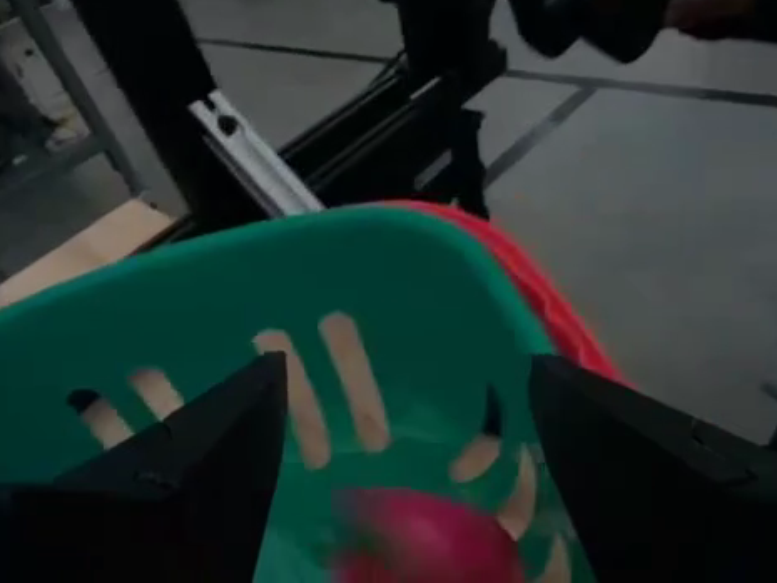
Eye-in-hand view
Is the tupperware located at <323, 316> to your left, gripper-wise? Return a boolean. true
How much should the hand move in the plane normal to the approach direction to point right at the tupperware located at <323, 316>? left 1.0 in and down 0.9 in
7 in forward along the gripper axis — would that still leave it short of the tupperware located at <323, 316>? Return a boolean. false
